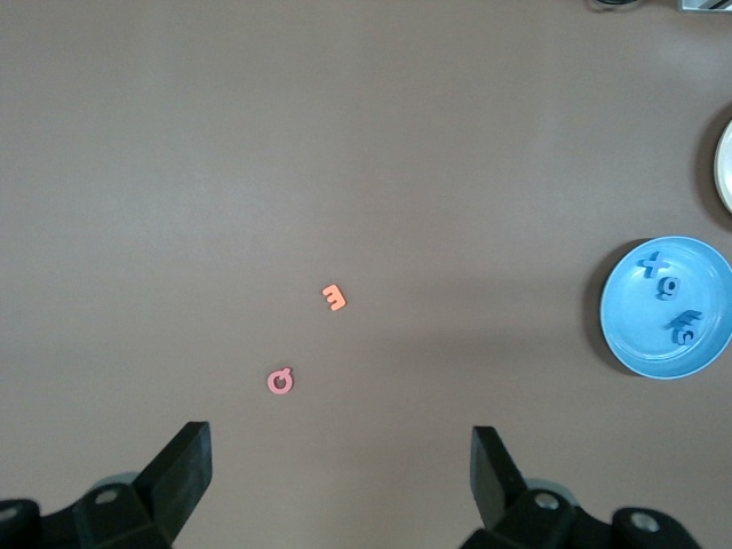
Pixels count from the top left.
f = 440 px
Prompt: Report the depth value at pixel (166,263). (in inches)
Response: 23.1 in

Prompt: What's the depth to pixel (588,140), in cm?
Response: 60.3 cm

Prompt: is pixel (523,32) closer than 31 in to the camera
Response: yes

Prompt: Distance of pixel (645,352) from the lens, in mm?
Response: 625 mm

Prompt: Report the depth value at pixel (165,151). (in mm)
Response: 575 mm

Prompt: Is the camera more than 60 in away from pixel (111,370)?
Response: no

